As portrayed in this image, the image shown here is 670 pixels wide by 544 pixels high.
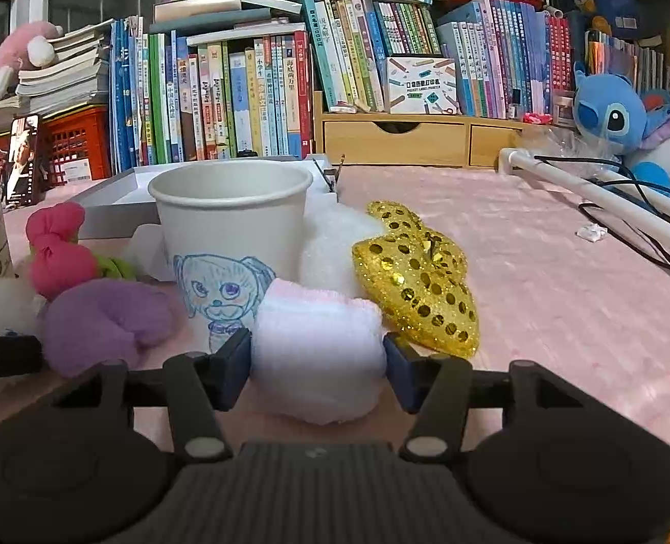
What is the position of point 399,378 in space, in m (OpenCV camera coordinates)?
(0.019, 0.032, 0.108)

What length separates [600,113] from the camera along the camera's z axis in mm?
422

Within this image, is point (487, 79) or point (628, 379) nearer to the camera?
point (628, 379)

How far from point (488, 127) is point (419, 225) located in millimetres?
433

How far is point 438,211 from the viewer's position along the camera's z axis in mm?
383

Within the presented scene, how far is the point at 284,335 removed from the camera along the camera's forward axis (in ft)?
0.403

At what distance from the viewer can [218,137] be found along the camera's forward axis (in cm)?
59.6

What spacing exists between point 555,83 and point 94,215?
74.7 centimetres

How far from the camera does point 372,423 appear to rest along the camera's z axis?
0.142 meters

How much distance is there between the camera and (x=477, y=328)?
0.177 m

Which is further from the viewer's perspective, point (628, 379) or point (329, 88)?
point (329, 88)

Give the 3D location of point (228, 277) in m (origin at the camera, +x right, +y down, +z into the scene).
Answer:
(-0.043, 0.002, 0.152)

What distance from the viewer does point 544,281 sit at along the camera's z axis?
9.78 inches

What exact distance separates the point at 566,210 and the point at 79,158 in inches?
29.20

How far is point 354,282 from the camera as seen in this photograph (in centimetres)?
17.8

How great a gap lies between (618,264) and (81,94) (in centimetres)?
74.7

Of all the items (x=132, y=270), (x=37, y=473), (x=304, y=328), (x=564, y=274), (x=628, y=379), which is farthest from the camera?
(x=564, y=274)

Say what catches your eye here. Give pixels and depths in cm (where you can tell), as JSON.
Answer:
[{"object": "blue plush", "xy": [639, 136]}, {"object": "blue drawing", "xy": [224, 296], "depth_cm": 15.6}, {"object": "pale pink-white towel roll", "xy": [317, 355], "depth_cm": 12.2}, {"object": "gold sequin heart", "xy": [419, 279], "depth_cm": 16.7}]
